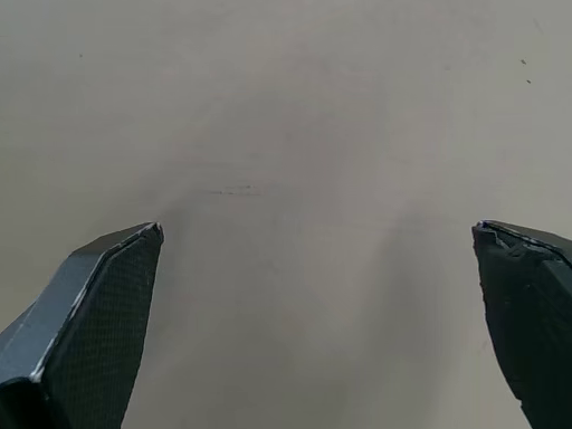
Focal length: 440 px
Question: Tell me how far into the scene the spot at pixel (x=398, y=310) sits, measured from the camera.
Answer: 13.2 centimetres

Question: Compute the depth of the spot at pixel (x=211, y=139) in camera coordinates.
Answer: 13.9 centimetres

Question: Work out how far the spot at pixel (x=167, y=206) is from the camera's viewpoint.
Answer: 12.5 centimetres

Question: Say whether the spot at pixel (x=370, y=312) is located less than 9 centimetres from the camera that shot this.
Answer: no

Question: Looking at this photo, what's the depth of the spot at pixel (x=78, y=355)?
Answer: 6.2 centimetres

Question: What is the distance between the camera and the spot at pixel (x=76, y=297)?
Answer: 6.5 centimetres

